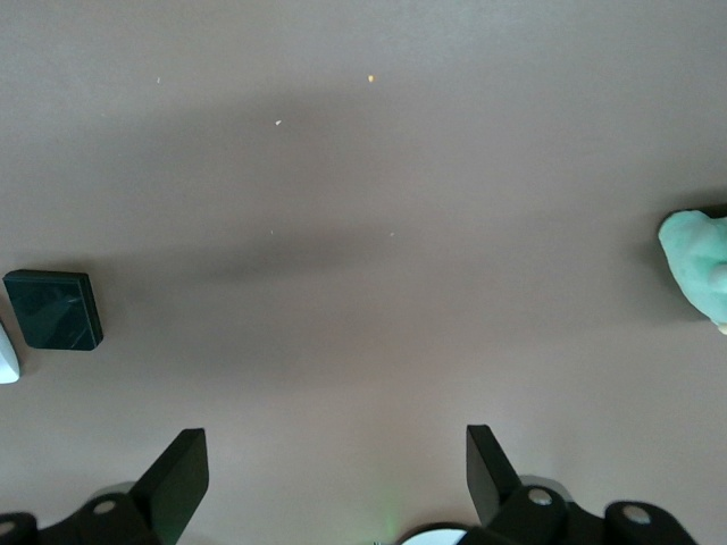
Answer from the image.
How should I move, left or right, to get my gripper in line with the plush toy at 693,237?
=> right
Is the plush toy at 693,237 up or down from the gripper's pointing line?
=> up
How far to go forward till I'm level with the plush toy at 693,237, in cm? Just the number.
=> 20.2
